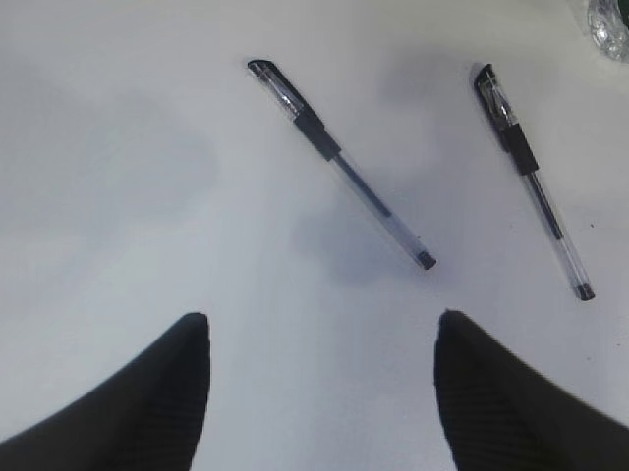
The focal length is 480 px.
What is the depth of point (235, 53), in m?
0.265
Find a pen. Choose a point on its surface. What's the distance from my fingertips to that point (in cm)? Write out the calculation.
Where the fingertips would meet: pixel (324, 346), depth ≈ 12.0 cm
Pen: pixel (269, 76), depth ≈ 26.2 cm
Ahead = object depth - fingertip depth = 26.2 - 12.0 = 14.2 cm
Right of the fingertips ≈ -2.7 cm
Down from the fingertips ≈ -11.0 cm
Distance = √(ahead² + right² + down²) = √(14.2² + (-2.7)² + (-11.0)²) = 18.2 cm
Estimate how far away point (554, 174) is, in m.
0.294
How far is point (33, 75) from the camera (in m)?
0.247
